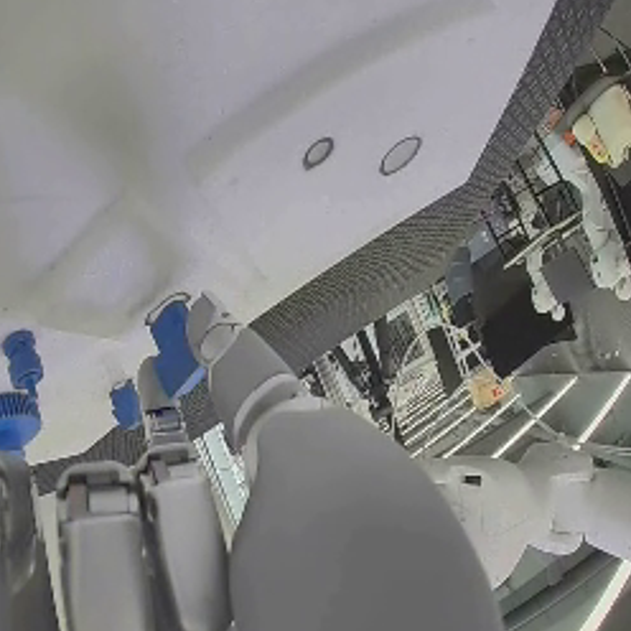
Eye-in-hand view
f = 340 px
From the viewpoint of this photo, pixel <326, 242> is 209 mm away.
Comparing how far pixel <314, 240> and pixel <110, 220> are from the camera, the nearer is pixel <110, 220>.
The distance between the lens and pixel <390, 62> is 111 mm.
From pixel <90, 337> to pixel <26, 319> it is 39 mm.
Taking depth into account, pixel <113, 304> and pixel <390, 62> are 129 mm apart.
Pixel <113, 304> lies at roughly 129 mm from the camera.
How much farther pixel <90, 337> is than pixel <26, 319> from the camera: 38 mm.
